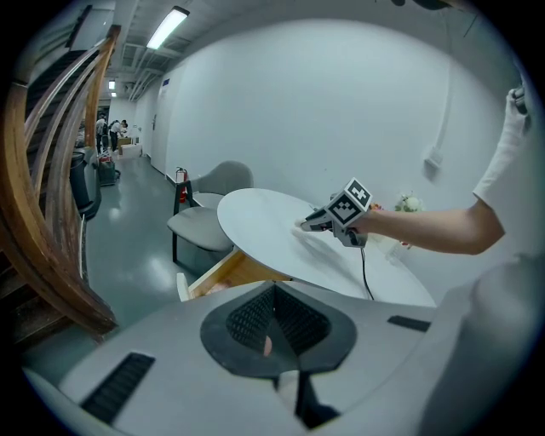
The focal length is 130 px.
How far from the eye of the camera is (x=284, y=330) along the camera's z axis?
3.40 inches

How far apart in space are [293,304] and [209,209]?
97.6 cm

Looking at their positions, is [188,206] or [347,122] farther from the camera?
[188,206]

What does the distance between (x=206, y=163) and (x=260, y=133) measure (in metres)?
0.723

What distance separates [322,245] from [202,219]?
751 millimetres

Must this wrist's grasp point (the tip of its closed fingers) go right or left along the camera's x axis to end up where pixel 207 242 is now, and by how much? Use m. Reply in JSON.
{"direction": "left", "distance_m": 0.364}

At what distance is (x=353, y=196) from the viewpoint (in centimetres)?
23.2

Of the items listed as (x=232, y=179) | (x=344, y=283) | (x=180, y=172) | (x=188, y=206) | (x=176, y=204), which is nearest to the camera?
(x=344, y=283)

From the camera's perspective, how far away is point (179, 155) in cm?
150.4

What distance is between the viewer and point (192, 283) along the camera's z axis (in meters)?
0.821

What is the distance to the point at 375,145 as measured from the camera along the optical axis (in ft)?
1.709

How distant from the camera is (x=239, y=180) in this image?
2.970 feet

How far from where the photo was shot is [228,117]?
93.0 cm

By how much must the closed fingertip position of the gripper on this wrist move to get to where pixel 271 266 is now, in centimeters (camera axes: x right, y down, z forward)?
(-0.8, 6.1, 17.4)

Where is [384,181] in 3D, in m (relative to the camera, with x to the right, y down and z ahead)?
(0.615, -0.192, 0.552)

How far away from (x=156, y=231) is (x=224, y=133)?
117.9 centimetres

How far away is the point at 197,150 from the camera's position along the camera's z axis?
4.106ft

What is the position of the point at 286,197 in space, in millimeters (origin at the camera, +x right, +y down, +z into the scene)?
(87, -113, 719)

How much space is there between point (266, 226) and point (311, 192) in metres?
0.494

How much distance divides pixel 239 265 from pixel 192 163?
4.853 feet

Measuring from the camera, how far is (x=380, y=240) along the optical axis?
601 mm

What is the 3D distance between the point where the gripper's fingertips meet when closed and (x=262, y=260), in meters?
0.191

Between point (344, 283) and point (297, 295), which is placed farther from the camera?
point (344, 283)

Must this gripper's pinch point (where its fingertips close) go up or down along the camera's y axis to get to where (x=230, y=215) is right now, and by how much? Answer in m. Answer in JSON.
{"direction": "up", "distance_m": 0.060}

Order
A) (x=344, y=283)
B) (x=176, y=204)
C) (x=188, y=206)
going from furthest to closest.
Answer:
(x=188, y=206) > (x=176, y=204) > (x=344, y=283)

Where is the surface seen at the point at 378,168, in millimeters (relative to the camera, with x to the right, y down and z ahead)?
(579, -264, 551)
